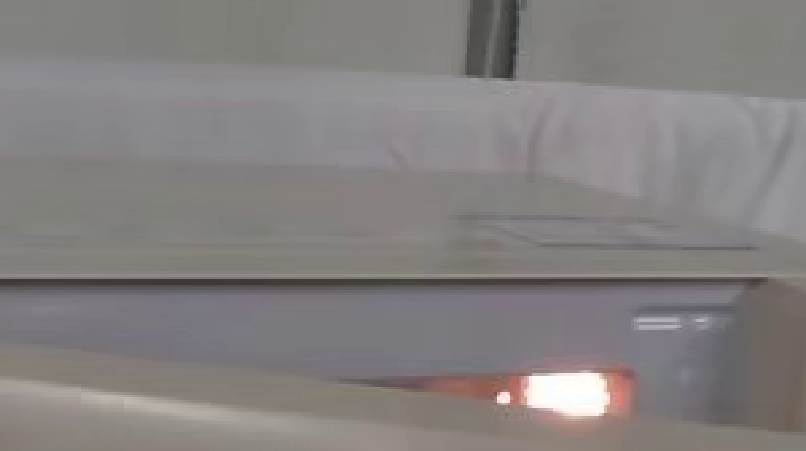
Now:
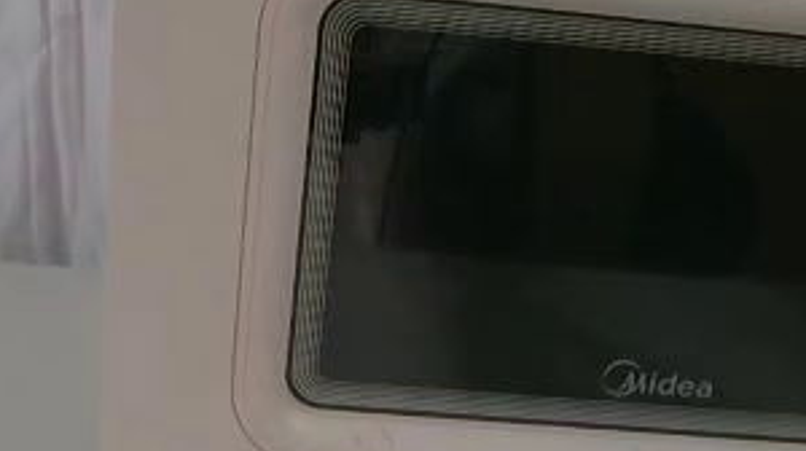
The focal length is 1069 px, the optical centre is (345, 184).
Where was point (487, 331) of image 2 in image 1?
out of view
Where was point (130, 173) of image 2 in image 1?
out of view
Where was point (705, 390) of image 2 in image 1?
out of view
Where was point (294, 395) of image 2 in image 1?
out of view
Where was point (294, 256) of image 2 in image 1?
out of view
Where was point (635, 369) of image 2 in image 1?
out of view
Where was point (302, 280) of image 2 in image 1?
out of view
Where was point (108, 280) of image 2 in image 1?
out of view
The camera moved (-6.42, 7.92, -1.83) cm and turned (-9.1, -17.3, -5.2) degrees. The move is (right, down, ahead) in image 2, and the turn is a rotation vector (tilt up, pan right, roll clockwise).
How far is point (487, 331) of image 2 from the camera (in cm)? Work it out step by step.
Same point in image 1: out of view, so can't triangulate
Depth ≈ 31.9 cm
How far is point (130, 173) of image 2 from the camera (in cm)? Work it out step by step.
Same point in image 1: out of view, so can't triangulate
Depth ≈ 29.3 cm
